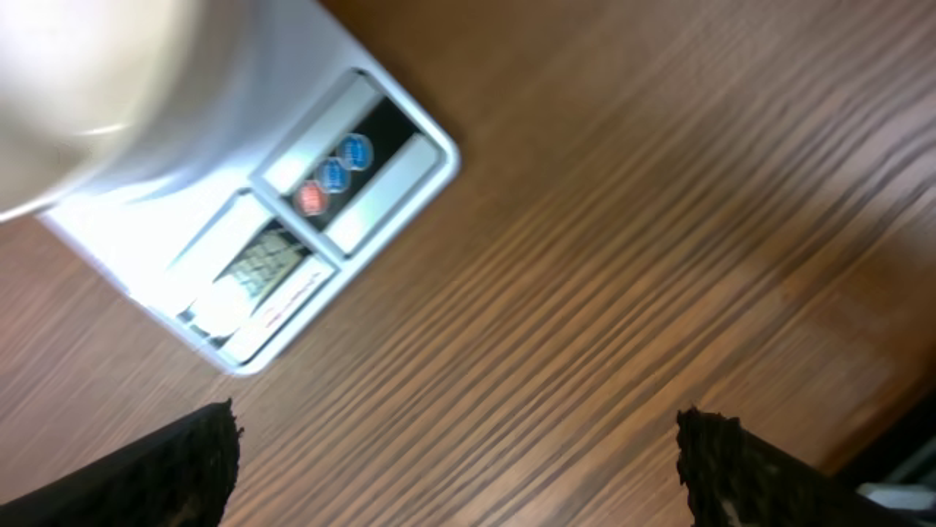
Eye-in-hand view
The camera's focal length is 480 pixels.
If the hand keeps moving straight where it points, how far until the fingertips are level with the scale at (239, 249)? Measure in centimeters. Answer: It's 12.7 centimeters.
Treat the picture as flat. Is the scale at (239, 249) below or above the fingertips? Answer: In the picture, the scale at (239, 249) is above the fingertips.
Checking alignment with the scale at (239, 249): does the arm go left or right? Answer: The answer is left.
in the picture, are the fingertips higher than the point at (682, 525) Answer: Yes.
